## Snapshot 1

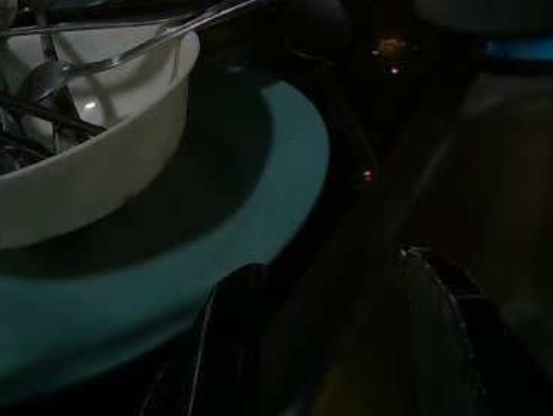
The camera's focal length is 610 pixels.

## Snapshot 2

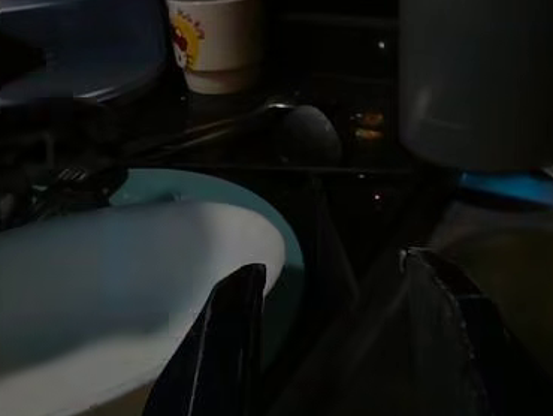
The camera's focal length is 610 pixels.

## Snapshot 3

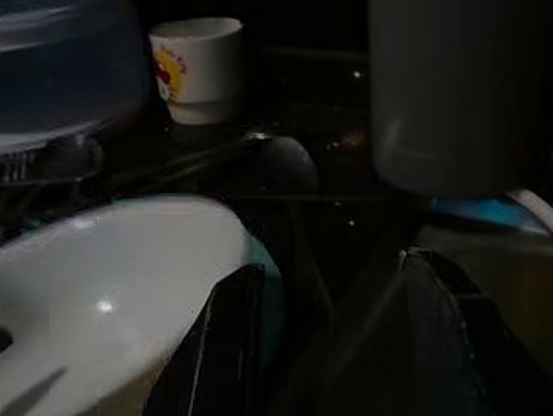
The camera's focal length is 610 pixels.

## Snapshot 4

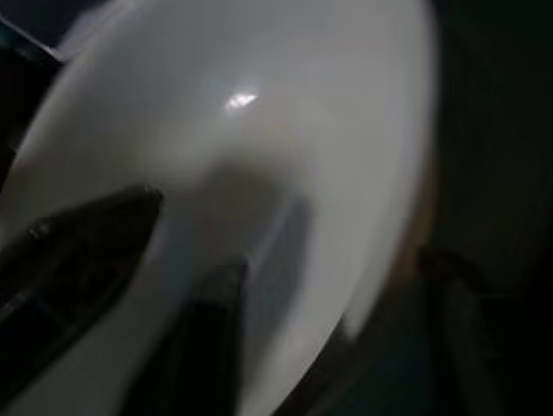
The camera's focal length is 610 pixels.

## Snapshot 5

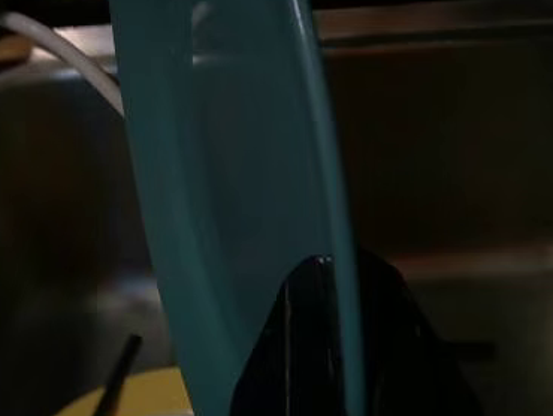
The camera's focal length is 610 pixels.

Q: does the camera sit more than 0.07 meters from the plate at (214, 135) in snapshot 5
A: Yes.
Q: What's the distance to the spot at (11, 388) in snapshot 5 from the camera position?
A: 0.38 meters.
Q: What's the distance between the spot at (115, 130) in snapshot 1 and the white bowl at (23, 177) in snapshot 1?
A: 0.03 meters.
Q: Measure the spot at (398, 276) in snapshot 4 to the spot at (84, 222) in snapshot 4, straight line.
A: 0.08 meters.
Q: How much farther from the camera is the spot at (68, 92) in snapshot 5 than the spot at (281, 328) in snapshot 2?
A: 0.12 meters.
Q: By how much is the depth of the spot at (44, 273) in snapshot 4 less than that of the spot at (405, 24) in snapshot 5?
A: 0.22 meters.
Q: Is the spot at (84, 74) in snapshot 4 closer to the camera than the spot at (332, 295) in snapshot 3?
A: Yes.
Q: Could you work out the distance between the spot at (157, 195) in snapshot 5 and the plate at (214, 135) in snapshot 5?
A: 0.05 meters.
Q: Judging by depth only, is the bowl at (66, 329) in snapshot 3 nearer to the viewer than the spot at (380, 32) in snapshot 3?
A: Yes.
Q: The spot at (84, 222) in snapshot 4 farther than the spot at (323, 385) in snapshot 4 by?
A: 0.04 meters.
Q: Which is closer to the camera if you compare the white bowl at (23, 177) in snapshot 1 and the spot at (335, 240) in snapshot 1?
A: The white bowl at (23, 177) in snapshot 1.
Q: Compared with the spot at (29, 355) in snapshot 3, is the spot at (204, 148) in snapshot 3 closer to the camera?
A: No.
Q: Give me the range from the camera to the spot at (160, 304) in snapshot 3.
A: 0.28 meters.
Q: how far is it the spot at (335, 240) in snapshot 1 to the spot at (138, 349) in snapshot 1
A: 0.09 meters.
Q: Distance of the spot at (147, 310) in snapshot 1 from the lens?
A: 0.21 meters.
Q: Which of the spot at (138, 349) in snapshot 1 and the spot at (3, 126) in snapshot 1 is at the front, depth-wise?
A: The spot at (138, 349) in snapshot 1.
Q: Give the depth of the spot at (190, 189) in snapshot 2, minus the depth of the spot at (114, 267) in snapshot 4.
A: 0.17 meters.
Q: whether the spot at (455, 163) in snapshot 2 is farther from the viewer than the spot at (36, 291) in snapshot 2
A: Yes.
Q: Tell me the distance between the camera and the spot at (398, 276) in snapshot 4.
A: 0.10 meters.
